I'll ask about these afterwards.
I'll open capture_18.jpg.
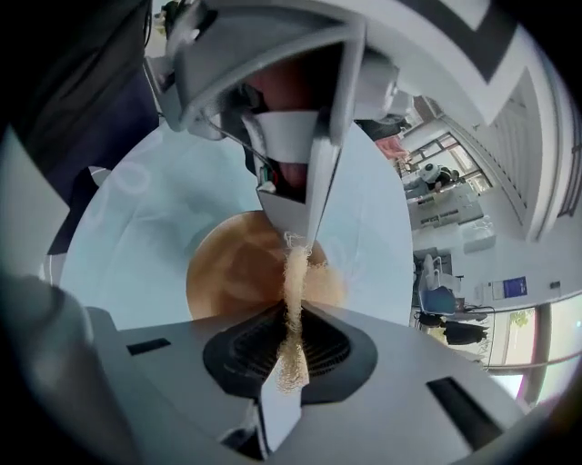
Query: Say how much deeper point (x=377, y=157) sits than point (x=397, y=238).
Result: 9.4 centimeters
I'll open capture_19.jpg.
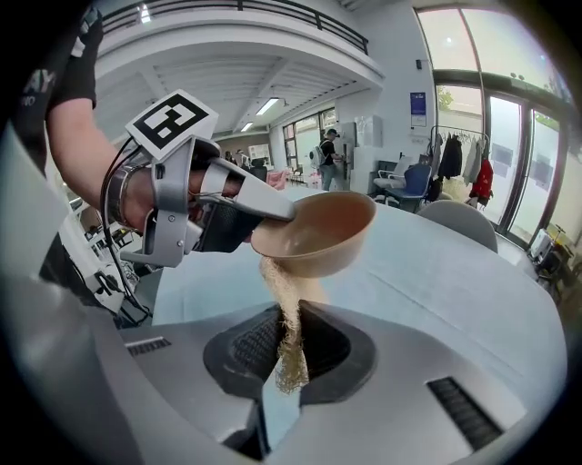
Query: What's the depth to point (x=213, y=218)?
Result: 12.2 centimeters
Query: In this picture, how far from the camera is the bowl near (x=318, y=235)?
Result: 15.4 centimeters
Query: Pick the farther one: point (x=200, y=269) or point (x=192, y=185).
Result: Point (x=200, y=269)
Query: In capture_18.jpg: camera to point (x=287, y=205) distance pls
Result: 6.7 centimeters
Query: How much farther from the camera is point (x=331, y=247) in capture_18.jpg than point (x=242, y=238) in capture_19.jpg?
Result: 5.7 centimeters
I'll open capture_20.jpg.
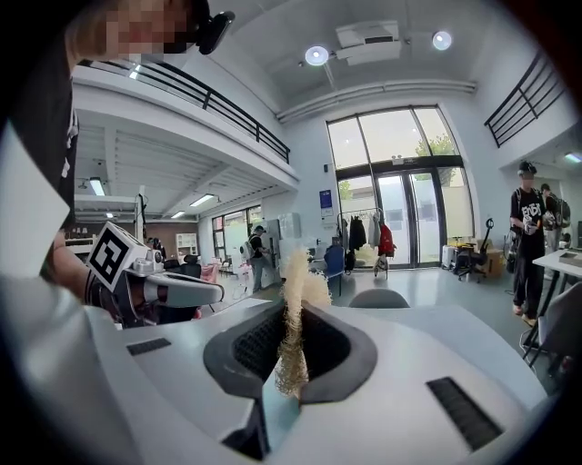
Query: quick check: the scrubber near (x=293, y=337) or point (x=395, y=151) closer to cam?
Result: The scrubber near (x=293, y=337)
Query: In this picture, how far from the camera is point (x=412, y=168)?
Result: 258.9 centimeters
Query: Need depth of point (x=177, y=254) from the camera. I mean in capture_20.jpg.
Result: 402.7 centimeters
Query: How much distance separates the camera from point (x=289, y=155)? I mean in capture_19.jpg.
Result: 469.6 centimeters
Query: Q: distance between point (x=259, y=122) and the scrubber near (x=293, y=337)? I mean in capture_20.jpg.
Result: 400.3 centimeters
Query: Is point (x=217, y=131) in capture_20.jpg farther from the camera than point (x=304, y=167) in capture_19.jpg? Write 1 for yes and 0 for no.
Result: 0
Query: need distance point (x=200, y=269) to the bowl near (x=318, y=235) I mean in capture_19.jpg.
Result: 26.9 centimeters
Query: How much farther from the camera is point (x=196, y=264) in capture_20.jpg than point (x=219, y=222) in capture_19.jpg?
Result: 159.0 centimeters
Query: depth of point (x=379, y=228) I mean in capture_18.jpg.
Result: 29.5 centimeters
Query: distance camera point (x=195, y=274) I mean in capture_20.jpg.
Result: 165.9 centimeters
